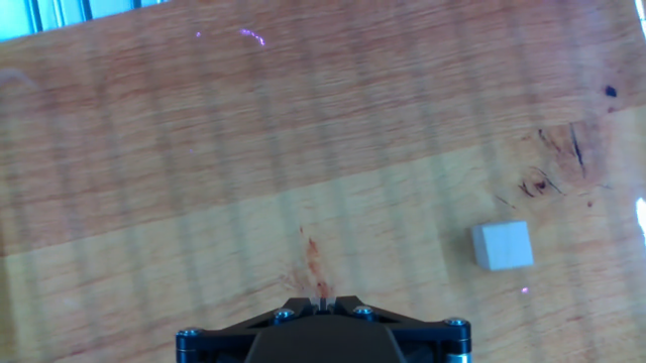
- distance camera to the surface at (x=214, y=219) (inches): 13.4
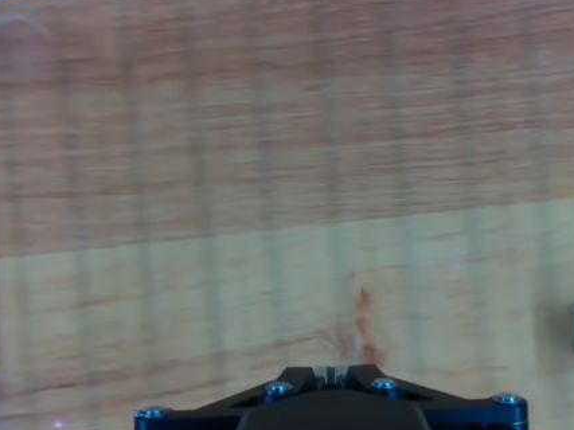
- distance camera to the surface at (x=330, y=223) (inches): 14.0
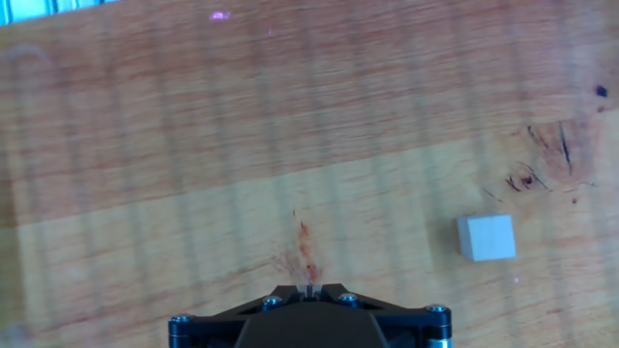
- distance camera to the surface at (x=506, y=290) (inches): 13.2
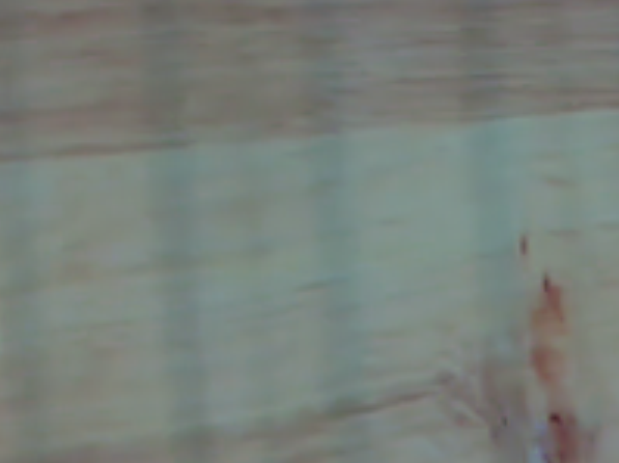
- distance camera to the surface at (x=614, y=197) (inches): 13.2
